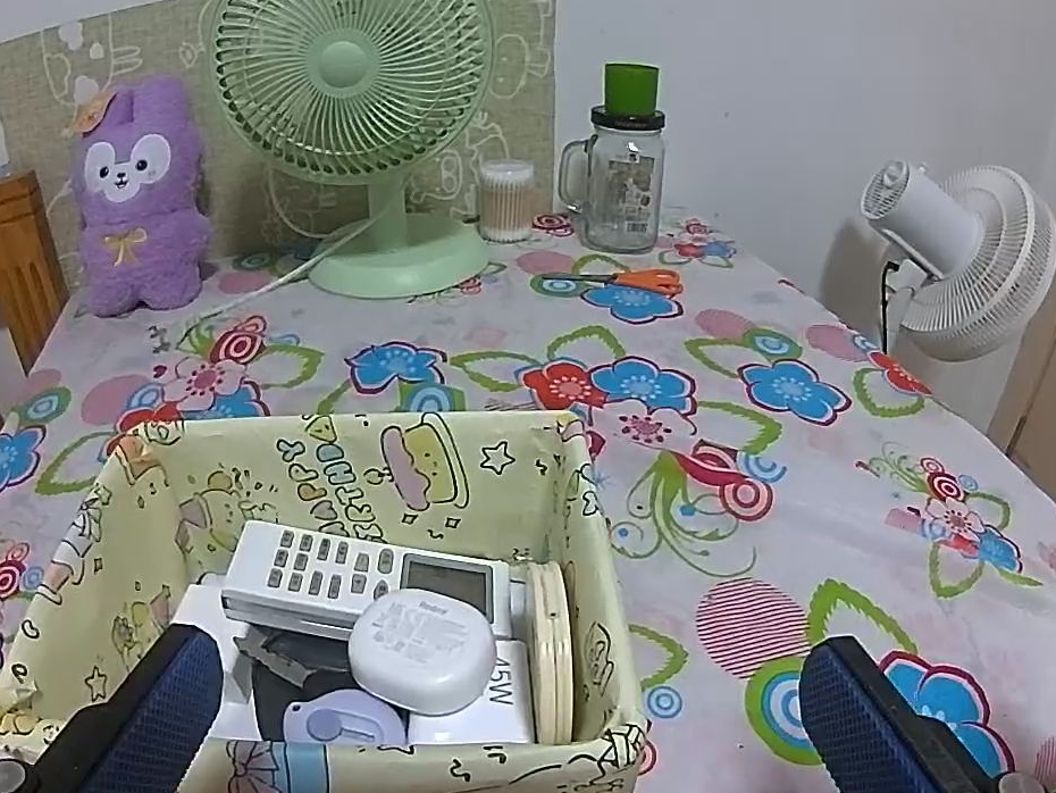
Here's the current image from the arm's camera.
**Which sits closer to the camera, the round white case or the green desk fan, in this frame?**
round white case

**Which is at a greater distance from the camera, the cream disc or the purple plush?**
purple plush

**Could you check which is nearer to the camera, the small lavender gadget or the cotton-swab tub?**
small lavender gadget

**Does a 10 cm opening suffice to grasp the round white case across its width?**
yes

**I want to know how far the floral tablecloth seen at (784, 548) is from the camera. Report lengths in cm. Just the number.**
35.0

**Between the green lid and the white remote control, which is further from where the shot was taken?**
green lid

